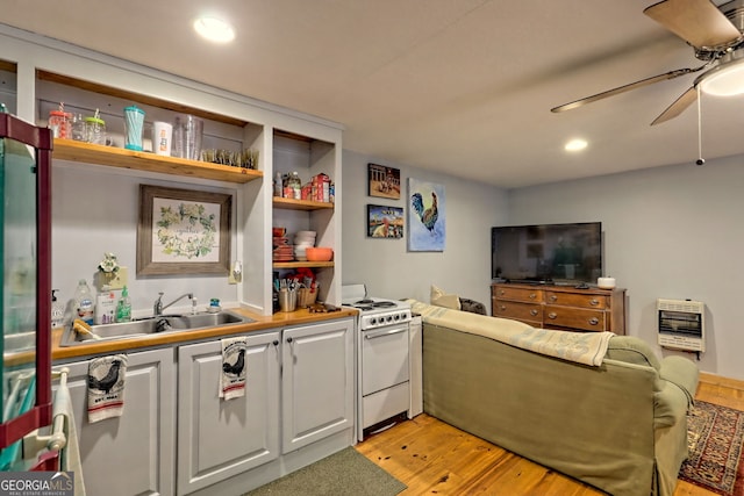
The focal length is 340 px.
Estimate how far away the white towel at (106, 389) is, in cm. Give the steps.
Opposite edges: (106, 356), (106, 419)
Real span ~ 27.5 cm
Span in pixels = 419 - 356 = 63 px
Distance from the camera = focal length * real span / span in pixels = 340 * 27.5 / 63 = 148.4 cm
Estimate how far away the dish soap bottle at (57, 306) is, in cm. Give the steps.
Opposite edges: (58, 289), (57, 327)
Real span ~ 20.0 cm
Span in pixels = sqrt((58 - 57)**2 + (327 - 289)**2) = 38 px
Distance from the camera = focal length * real span / span in pixels = 340 * 20.0 / 38 = 178.9 cm
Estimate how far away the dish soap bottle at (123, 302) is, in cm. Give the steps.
Opposite edges: (123, 286), (123, 322)
Real span ~ 20.7 cm
Span in pixels = 322 - 286 = 36 px
Distance from the camera = focal length * real span / span in pixels = 340 * 20.7 / 36 = 195.5 cm
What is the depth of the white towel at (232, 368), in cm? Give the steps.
Opposite edges: (235, 337), (232, 399)
Real span ~ 33.1 cm
Span in pixels = sqrt((235 - 232)**2 + (399 - 337)**2) = 62 px
Distance from the camera = focal length * real span / span in pixels = 340 * 33.1 / 62 = 181.5 cm
